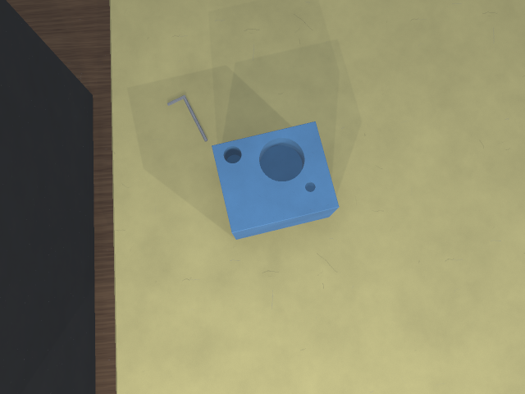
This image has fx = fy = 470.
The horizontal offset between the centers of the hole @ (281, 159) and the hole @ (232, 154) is 5.4 cm.
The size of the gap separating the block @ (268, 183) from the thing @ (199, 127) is 3.3 cm.
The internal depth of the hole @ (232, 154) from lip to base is 3.5 cm.
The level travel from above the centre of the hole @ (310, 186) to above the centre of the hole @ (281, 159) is 4.3 cm.
